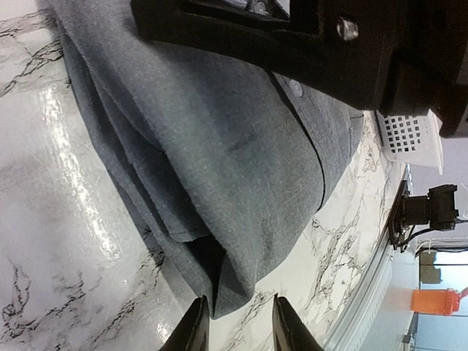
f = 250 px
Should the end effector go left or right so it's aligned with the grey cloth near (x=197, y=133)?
left

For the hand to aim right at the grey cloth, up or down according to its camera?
up

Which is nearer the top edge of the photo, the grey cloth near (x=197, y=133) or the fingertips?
the grey cloth near (x=197, y=133)

